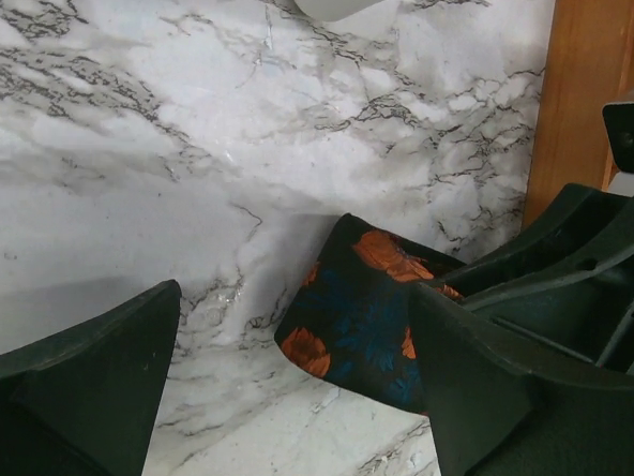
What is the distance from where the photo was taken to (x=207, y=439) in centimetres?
18.8

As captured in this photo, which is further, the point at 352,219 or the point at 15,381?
the point at 352,219

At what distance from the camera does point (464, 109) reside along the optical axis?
250 mm

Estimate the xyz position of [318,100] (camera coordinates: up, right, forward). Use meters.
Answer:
(0.064, 0.001, 0.195)

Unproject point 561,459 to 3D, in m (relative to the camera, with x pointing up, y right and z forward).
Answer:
(-0.032, 0.036, 0.061)

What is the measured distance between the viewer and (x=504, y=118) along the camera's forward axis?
0.273 metres

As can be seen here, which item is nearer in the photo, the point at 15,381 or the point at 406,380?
the point at 15,381

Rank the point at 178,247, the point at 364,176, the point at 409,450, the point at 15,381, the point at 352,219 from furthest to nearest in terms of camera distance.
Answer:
the point at 409,450 → the point at 364,176 → the point at 352,219 → the point at 178,247 → the point at 15,381

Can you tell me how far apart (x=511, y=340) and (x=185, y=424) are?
0.146 meters

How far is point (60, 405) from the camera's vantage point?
78mm

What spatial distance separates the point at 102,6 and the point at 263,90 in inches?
2.57

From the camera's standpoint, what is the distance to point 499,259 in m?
0.215

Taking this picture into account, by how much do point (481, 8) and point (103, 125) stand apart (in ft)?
0.721

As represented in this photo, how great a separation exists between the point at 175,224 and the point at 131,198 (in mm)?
19

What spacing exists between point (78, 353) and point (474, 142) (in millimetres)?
243

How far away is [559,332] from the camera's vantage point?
0.587 feet

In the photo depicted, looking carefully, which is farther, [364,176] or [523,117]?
[523,117]

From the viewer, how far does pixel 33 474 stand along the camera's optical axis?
7.2cm

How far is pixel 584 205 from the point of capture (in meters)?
0.214

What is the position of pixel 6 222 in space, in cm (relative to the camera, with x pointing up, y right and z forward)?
(0.5, -10.3, 13.6)

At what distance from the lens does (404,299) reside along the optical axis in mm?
179

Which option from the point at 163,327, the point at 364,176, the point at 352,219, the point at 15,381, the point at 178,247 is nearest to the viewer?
the point at 15,381

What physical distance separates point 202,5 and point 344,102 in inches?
2.95
